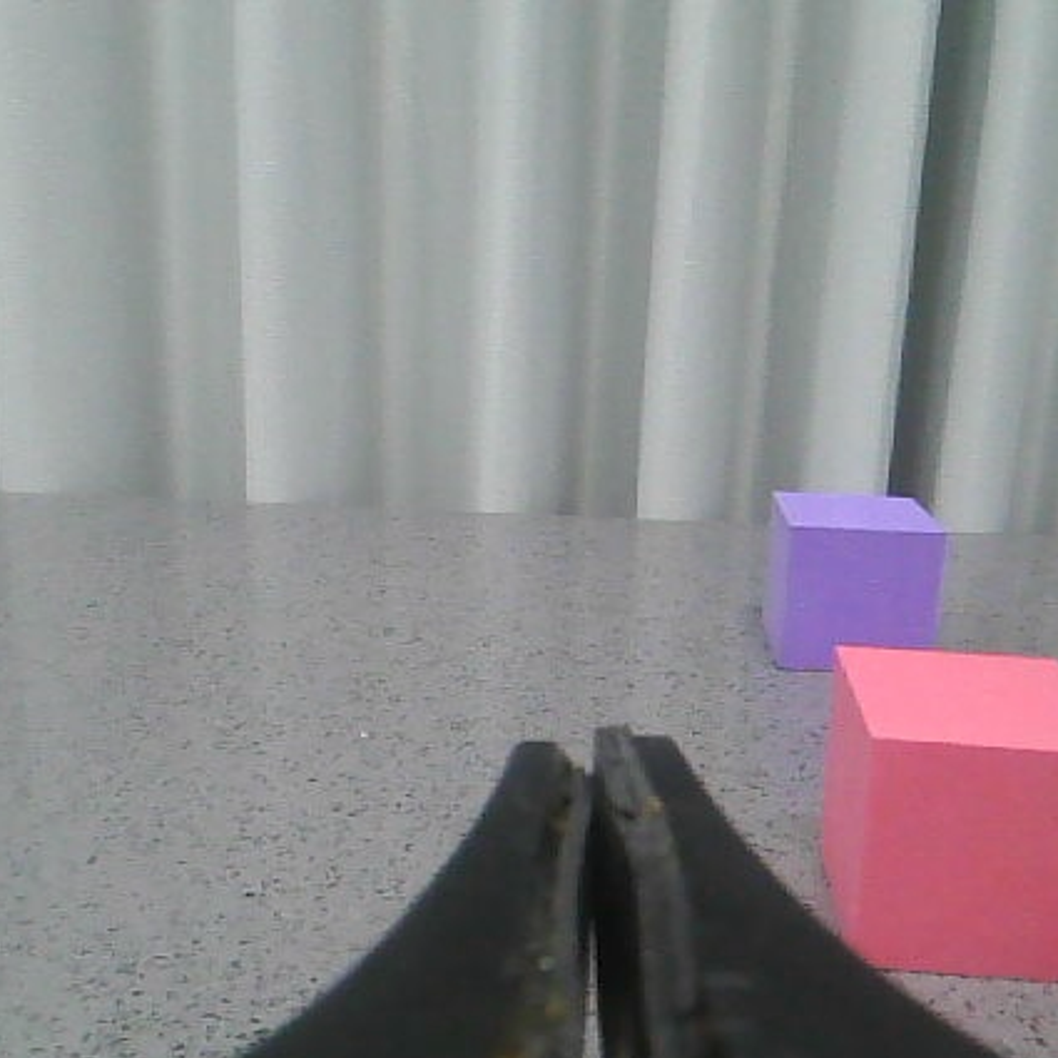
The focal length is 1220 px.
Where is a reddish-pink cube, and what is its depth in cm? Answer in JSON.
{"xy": [979, 772], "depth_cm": 28.3}
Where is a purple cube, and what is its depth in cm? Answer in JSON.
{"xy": [852, 558], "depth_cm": 47.7}
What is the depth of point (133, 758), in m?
0.394
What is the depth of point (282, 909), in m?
0.314
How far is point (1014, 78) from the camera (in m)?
0.658
